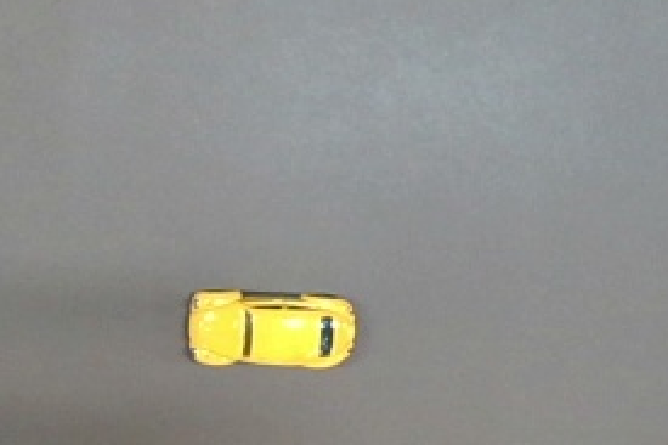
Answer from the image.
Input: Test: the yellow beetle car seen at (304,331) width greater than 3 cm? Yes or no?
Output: Yes.
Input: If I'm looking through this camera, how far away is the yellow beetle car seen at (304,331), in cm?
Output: 59.4
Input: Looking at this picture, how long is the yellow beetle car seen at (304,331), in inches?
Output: 4.1
